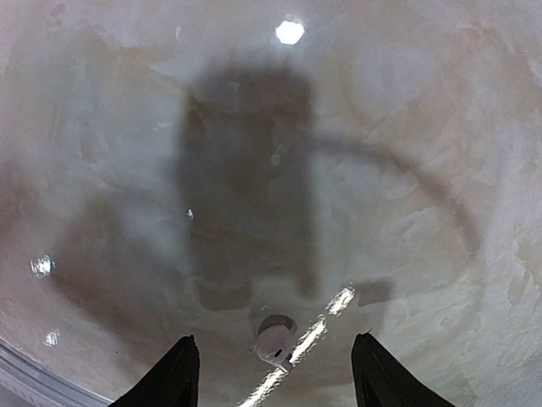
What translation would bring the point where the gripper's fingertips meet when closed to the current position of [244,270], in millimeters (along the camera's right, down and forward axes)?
(-11, -28, 9)

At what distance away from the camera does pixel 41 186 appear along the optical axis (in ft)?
0.29

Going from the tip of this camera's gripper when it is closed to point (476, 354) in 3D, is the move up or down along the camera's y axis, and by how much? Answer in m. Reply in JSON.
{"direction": "down", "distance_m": 0.045}

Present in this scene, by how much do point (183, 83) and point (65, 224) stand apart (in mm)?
73

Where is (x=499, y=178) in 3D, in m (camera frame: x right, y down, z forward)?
(0.089, -0.009, 0.089)

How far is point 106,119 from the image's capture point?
0.261 ft

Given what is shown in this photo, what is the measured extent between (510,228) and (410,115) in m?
0.08

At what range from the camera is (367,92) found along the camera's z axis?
0.08m

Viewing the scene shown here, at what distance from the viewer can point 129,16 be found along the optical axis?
2.64 inches

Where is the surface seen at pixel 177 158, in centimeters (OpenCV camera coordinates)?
(-2.9, -1.3, 8.6)

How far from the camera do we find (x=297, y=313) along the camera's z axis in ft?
0.36

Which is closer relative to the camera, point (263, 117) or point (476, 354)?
point (263, 117)

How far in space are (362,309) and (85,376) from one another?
0.18 metres

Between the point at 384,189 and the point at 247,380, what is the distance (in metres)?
0.12

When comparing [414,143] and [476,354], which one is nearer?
[414,143]

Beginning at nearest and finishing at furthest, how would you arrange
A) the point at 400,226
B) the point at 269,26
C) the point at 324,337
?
1. the point at 269,26
2. the point at 400,226
3. the point at 324,337

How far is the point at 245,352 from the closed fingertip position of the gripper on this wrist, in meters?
0.04

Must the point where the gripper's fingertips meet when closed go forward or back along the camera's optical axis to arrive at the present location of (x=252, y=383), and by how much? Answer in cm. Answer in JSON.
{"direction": "forward", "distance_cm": 4.1}

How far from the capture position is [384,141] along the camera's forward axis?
8.4 cm

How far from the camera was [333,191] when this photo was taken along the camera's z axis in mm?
90

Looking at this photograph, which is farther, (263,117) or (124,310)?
(124,310)

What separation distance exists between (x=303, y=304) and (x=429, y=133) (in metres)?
0.08

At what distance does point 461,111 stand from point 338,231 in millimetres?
60

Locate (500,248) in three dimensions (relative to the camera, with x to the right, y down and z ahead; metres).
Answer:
(0.105, 0.021, 0.102)

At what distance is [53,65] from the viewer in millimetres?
71

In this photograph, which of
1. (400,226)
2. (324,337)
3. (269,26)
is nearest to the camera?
(269,26)

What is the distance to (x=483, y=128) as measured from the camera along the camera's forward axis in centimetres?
8.1
